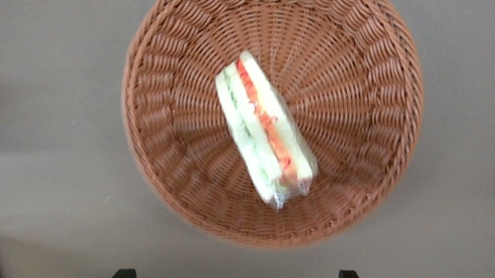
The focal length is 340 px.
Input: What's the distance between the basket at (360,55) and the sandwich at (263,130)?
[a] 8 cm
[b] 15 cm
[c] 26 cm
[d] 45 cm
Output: [b] 15 cm
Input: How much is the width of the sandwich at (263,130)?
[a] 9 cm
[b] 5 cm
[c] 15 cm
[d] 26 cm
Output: [b] 5 cm
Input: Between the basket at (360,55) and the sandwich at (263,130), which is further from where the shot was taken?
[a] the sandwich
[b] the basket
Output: [b] the basket
